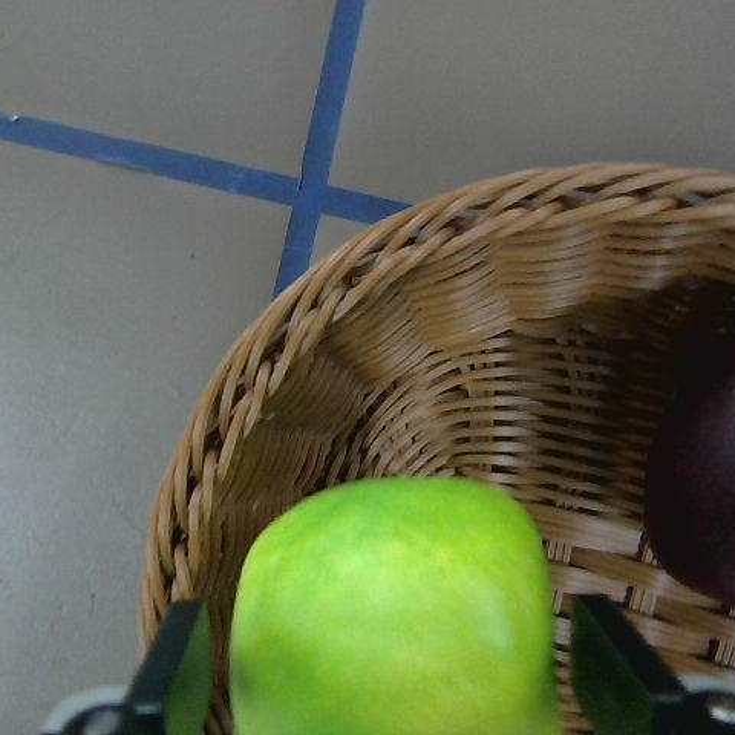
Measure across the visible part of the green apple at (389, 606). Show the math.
Real size: about 8.0 cm
Opposite edges: (235, 606), (550, 606)
Apparent size = 550 - 235 = 315 px
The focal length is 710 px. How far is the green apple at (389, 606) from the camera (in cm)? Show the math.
Distance from the camera = focal length * real size / apparent size = 710 * 8.0 / 315 = 18.0 cm
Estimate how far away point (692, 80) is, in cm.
23.7
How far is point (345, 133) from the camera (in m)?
0.245
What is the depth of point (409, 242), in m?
0.184
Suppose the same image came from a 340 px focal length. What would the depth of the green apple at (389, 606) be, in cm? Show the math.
Distance from the camera = focal length * real size / apparent size = 340 * 8.0 / 315 = 8.6 cm
